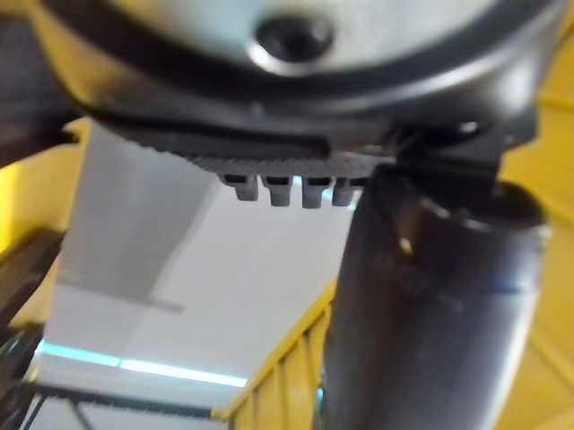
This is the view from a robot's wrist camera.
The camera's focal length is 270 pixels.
Query: How far are the surface at column 362, row 223 and the surface at column 88, row 83 from each other? (in cm) Roughly is fine.
Result: 6
Query: distance from camera to the surface at column 492, row 121? (in cm) Roughly is fine.
Result: 5
Query: In this image, is the surface at column 416, row 245 over 9 cm away from the camera?
Result: no
Query: Need the farther of the surface at column 11, row 55 and the surface at column 239, row 159 from the camera.
Result: surface at column 11, row 55
Query: For this image, determine the depth of the surface at column 88, row 83. (in cm) Roughly is fine.
Result: 5
Query: Give the depth of the surface at column 403, row 376 relative to the camera. (in cm) Roughly is fine.
Result: 5
